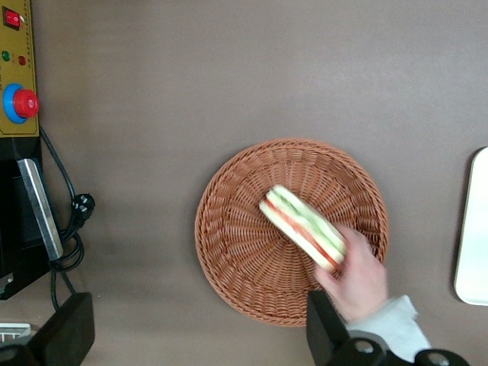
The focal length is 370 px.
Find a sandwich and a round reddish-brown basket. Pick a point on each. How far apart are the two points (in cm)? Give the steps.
Sandwich: at (291, 214), depth: about 55.0 cm
Round reddish-brown basket: at (261, 274), depth: about 61.3 cm
Difference across the image: about 11.5 cm
Depth difference = 61.3 - 55.0 = 6.3 cm
Distance = sqrt(difference across the image^2 + depth difference^2) = sqrt(11.5^2 + 6.3^2) = 13.1 cm
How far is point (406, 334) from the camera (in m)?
0.445
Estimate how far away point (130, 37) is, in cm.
58.8
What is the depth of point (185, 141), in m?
0.603
